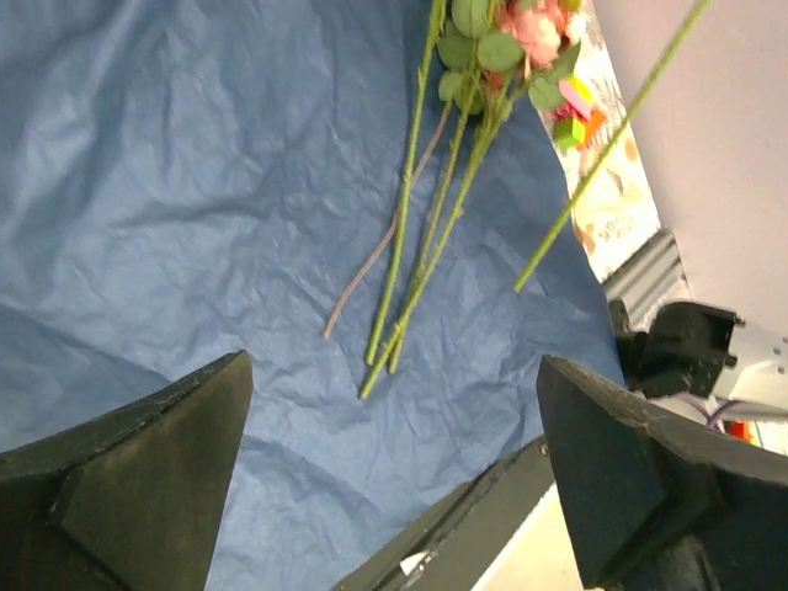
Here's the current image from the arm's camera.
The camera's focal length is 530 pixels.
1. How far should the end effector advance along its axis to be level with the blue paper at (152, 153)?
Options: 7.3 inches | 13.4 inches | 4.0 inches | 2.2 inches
7.3 inches
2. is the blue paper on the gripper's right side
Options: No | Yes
No
